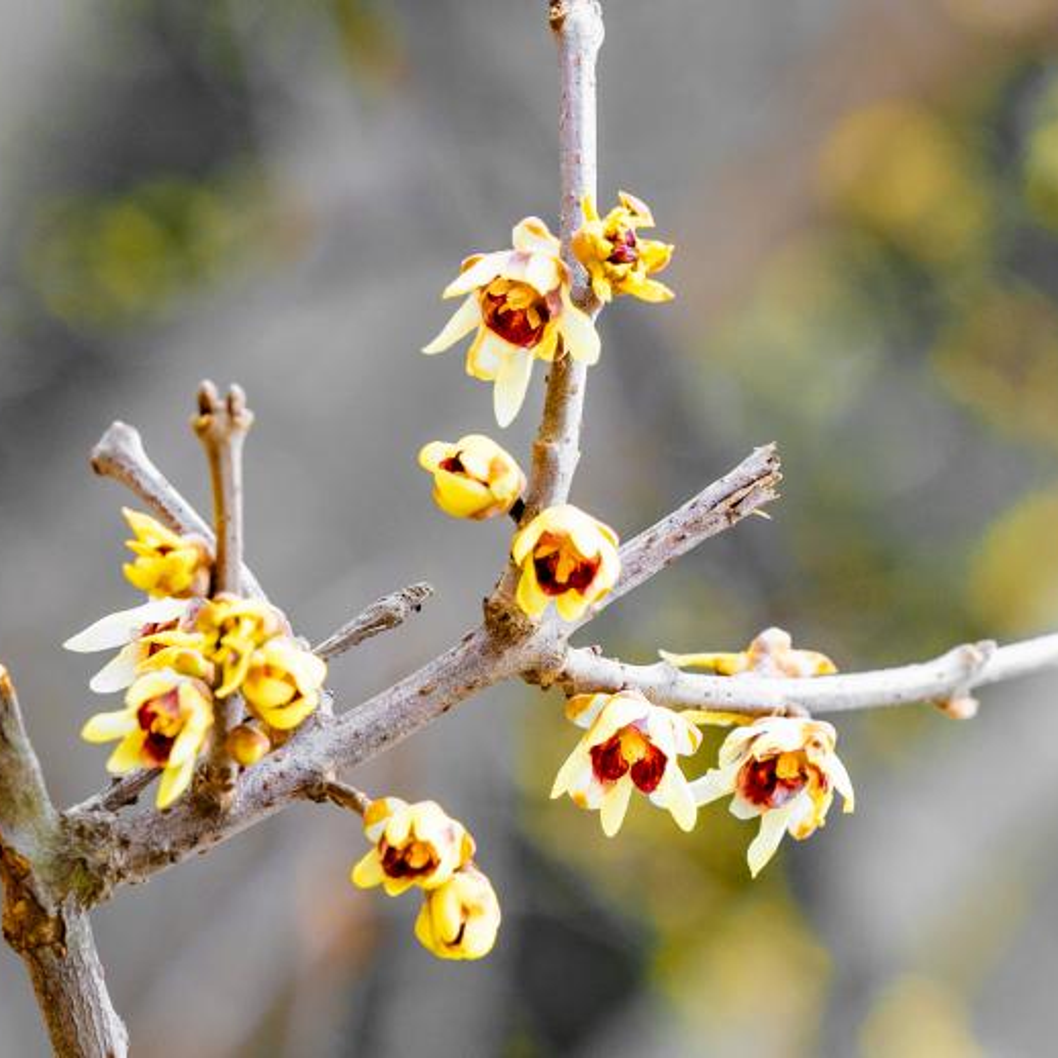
Of point <501, 344> and the bare branch located at <881, 683>, nearest the camera position is point <501, 344>.
Looking through the camera, the yellow flower located at <517, 315> is about 0.263 metres away.
Point <574, 274> appears at a camera distance of 0.265 metres.
